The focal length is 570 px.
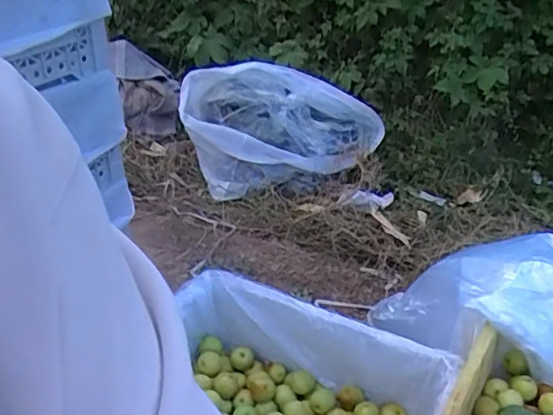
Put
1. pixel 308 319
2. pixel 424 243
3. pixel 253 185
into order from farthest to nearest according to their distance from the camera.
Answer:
1. pixel 253 185
2. pixel 424 243
3. pixel 308 319

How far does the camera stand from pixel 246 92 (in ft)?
4.862

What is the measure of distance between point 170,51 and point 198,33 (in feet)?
0.400

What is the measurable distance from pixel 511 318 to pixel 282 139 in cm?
90.4

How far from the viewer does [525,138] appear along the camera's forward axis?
6.432ft

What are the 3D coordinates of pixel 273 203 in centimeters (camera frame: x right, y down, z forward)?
(-0.7, -1.1, 154.5)

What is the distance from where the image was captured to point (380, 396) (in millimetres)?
831

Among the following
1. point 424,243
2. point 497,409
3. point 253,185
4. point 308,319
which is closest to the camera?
point 497,409

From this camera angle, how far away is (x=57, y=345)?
0.656 ft

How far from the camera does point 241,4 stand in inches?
75.93

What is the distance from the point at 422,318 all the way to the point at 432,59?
1.007 metres

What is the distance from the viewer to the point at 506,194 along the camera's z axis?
1648 mm

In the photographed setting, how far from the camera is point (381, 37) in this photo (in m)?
1.729

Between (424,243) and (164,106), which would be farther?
(164,106)

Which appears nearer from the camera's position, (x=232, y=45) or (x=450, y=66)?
(x=450, y=66)

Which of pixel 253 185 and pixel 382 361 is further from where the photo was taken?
pixel 253 185

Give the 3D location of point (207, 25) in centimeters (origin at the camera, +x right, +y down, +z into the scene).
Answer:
(-23.5, -62.4, 196.6)

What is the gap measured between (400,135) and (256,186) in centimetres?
54.1

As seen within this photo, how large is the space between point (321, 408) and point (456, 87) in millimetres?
1141

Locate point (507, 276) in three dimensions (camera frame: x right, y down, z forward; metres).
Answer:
(0.318, 0.095, 0.789)

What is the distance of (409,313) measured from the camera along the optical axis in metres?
0.994

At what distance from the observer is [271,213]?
153.4 centimetres

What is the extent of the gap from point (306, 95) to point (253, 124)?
0.216m
